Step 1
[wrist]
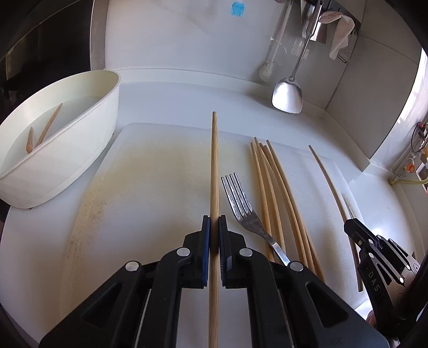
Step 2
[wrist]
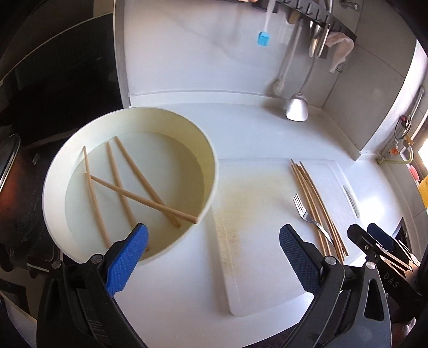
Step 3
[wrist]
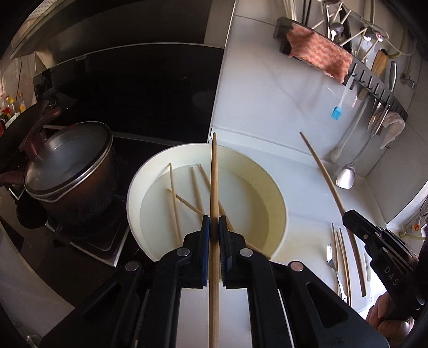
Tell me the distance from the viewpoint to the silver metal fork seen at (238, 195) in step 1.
around 16.8 centimetres
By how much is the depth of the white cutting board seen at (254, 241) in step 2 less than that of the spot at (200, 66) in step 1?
13.6 centimetres
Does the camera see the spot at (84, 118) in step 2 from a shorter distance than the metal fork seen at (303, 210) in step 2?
no
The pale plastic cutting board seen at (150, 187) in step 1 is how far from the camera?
around 15.5 centimetres
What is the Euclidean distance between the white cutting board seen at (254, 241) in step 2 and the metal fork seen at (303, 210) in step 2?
around 12.0 centimetres
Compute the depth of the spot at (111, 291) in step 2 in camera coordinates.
around 5.1 centimetres
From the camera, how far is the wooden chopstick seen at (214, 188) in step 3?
around 15.5 centimetres
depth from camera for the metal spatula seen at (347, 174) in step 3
around 45.0 centimetres
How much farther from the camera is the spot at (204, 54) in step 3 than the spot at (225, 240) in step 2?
5.8 centimetres
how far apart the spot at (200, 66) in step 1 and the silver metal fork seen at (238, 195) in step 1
around 38.6 centimetres
